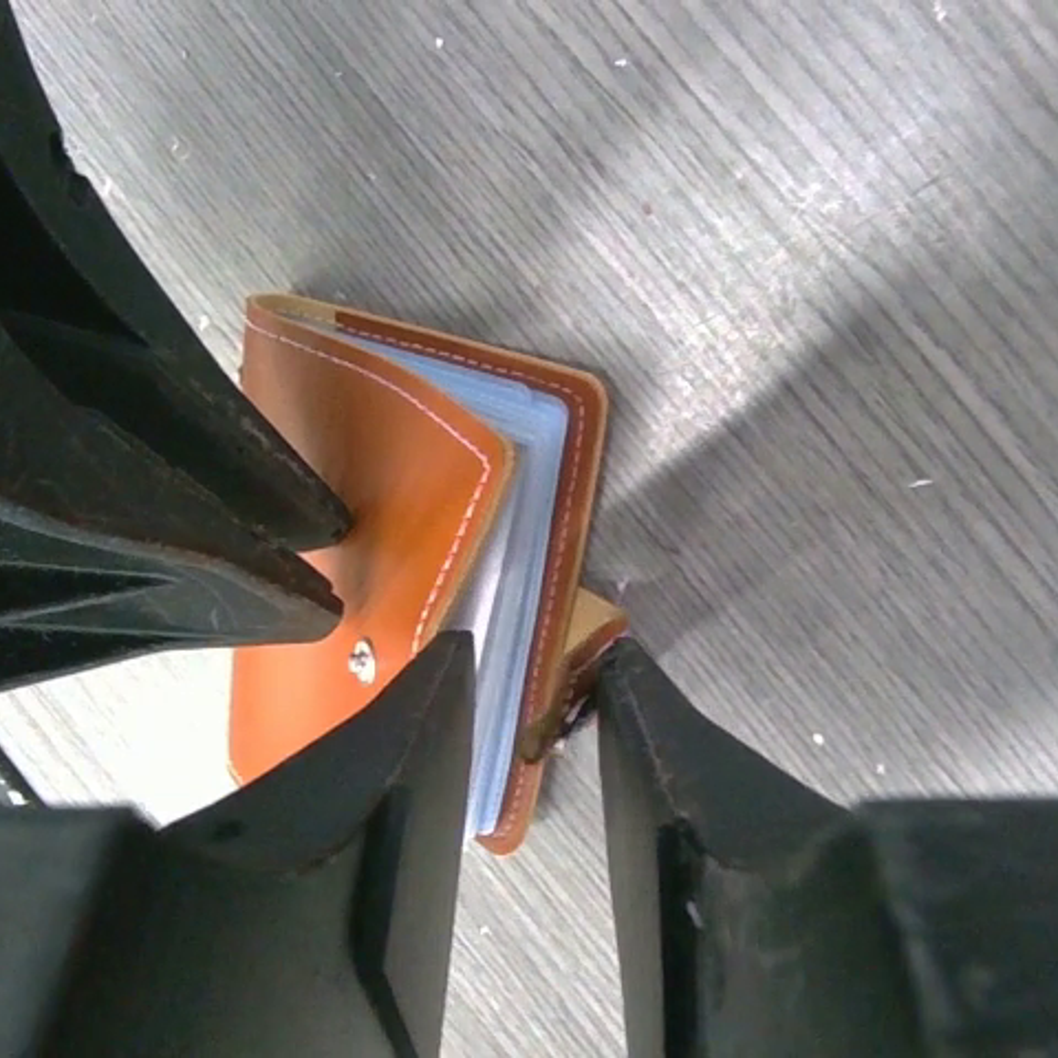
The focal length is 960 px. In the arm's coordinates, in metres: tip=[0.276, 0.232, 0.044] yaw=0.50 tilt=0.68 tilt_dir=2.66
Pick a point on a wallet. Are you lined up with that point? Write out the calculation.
Wallet: at (446, 428)
Going straight down, the gripper lands at: (583, 606)
Error right in the picture ≈ -0.017 m
Error up in the picture ≈ 0.033 m
Picture right, in the arm's axes = (cos(yaw), sin(yaw)) = (cos(0.50), sin(0.50)) = (0.878, 0.479)
Picture up, in the arm's axes = (-sin(yaw), cos(yaw)) = (-0.479, 0.878)
Move = error right · picture right + error up · picture up = -0.017 · (0.878, 0.479) + 0.033 · (-0.479, 0.878) = (-0.031, 0.021) m
New position = tip + move = (0.276, 0.232) + (-0.031, 0.021) = (0.245, 0.253) m
Length of the move = √((-0.031)² + 0.021²) = 0.037 m
Lined up (within 0.02 m)? 0.037 ≥ 0.02, so no
